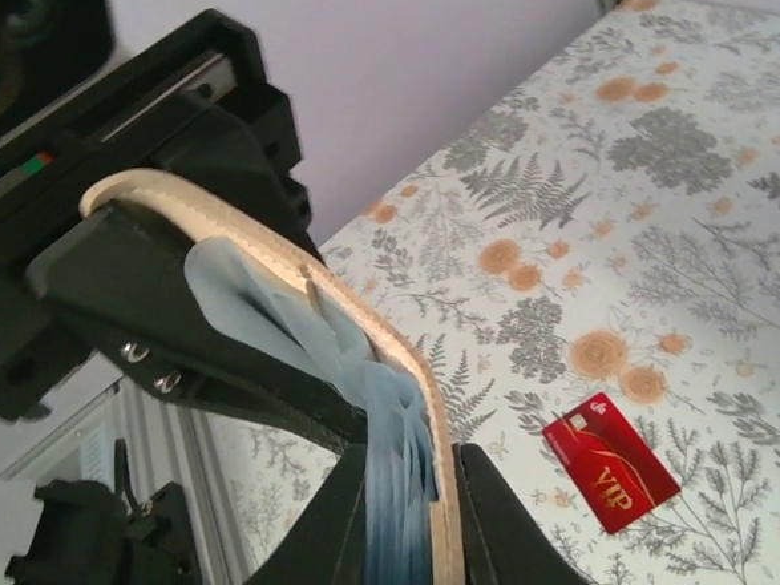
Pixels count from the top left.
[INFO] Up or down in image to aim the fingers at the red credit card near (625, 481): down
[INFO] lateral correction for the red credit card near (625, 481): right
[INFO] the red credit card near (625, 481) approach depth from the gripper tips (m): 0.206
